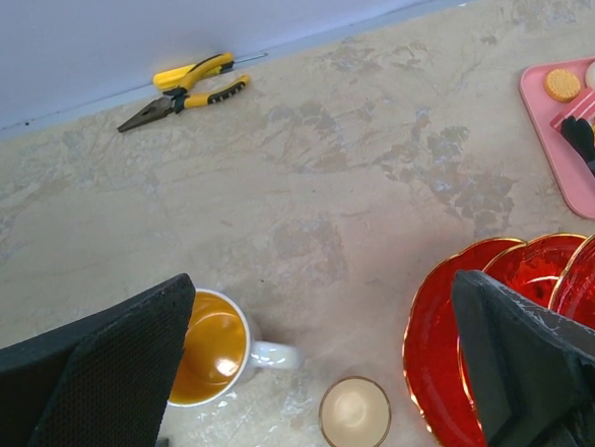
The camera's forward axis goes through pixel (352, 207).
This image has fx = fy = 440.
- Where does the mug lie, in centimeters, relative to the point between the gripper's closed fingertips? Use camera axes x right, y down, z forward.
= [-11.9, 12.2, 28.4]
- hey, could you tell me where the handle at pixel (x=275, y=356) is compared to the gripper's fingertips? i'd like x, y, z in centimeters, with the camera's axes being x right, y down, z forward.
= [-5.4, 9.4, 20.1]
